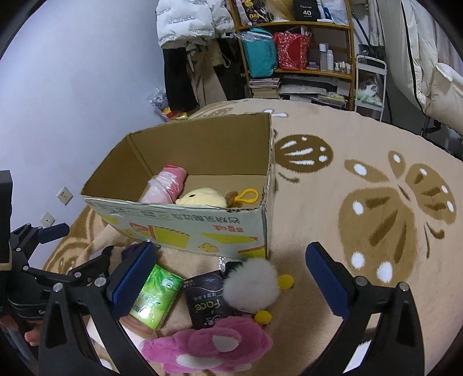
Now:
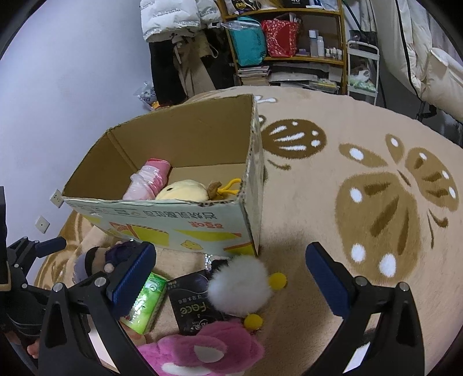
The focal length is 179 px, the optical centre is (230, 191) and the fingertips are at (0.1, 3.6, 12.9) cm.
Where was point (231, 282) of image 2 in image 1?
[245, 281]
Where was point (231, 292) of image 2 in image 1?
[244, 290]
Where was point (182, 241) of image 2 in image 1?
[200, 244]
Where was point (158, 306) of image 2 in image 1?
[172, 304]
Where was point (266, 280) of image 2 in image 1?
[276, 281]
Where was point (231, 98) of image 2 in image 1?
[249, 115]
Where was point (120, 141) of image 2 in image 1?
[139, 146]
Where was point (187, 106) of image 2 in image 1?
[206, 119]
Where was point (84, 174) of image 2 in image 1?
[103, 175]
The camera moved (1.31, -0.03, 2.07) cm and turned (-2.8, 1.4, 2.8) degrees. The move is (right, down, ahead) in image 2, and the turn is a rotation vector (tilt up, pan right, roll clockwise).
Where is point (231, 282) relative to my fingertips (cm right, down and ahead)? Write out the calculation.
In image 1: (245, 281)
Lens distortion: too large to triangulate
Estimated depth ≈ 13.6 cm
Right of the camera ≈ 0.1 cm
Down from the camera ≈ 7.6 cm
From the fingertips = (right, down, depth) − fingertips = (0.1, 7.6, 13.6) − (0.1, 3.6, 12.9) = (0.0, 4.0, 0.7) cm
If I closed now, would that point be between the fingertips? no
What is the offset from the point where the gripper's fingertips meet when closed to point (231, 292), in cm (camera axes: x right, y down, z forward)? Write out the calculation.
In image 1: (244, 290)
Lens distortion: significant, but it mostly cancels in the depth
With the camera's turn undone = (244, 290) rotated by (2.8, -1.4, -2.8) degrees = (244, 278)
Shift in y = 278 − 292 = -14 px
Pixels from centre = 278 − 191 = 87 px
Depth = (focal length × move down − pixels from centre × move ahead) / shift = (179 × (-0.03) − 87 × 2.07) / (-14) = (-5.37 − 180.09) / (-14) = -185.46 / (-14) = 13.2 cm
Right of the camera ≈ 0.0 cm
Down from the camera ≈ 8.4 cm
From the fingertips = (right, down, depth) − fingertips = (0.0, 8.4, 13.2) − (0.1, 3.6, 12.9) = (-0.1, 4.8, 0.3) cm
If I closed now, would that point be between the fingertips? no
